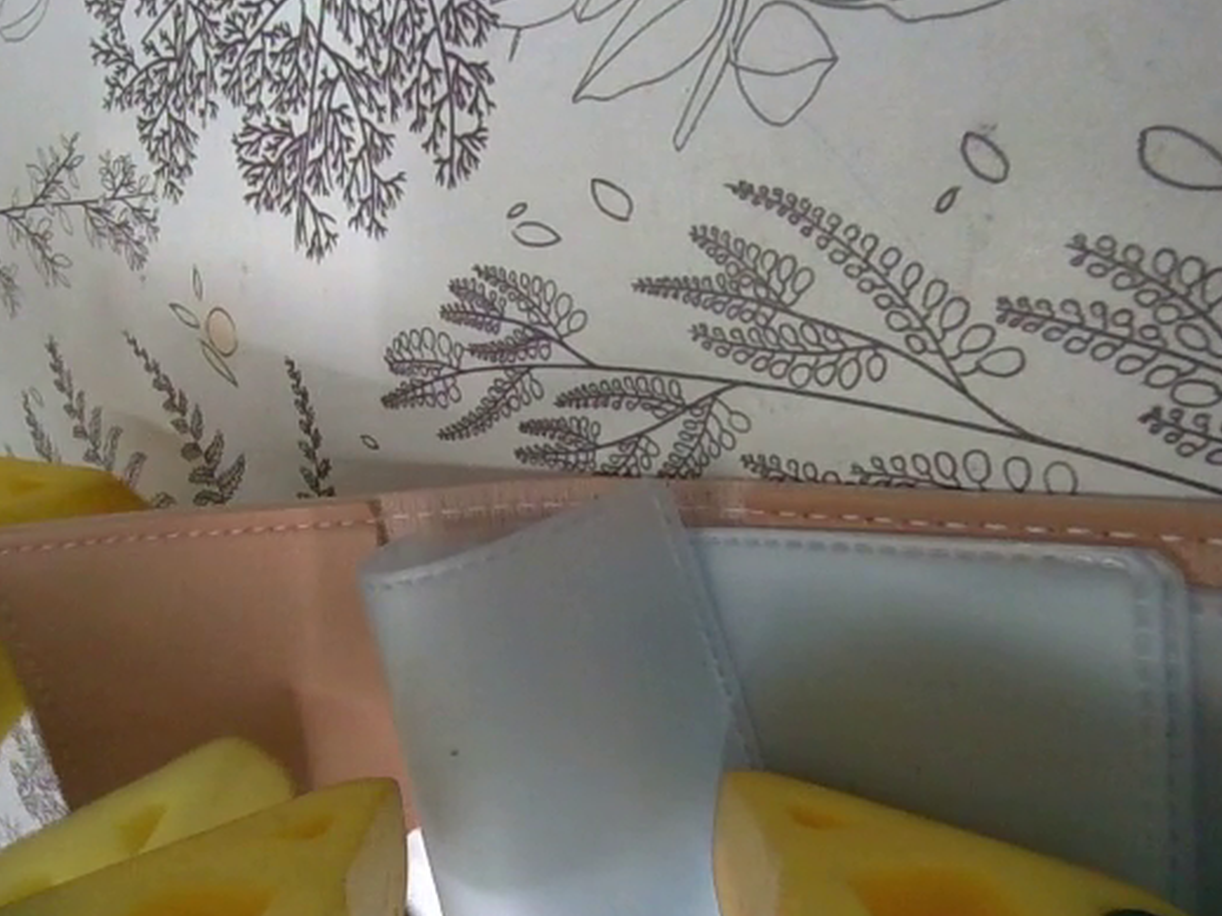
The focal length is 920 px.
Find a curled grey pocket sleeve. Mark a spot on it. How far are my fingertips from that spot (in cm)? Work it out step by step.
Where the fingertips would meet: at (562, 820), depth ≈ 9.3 cm
Curled grey pocket sleeve: at (545, 707), depth ≈ 9.1 cm
Forward = object depth − fingertip depth = 9.1 − 9.3 = -0.2 cm
Right of the fingertips ≈ -0.2 cm
Down from the fingertips ≈ -1.2 cm
Straight-line distance = √(forward² + right² + down²) = √((-0.2)² + (-0.2)² + (-1.2)²) = 1.2 cm
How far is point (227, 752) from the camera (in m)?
0.10
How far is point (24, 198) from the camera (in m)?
0.17
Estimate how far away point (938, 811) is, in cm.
8.3
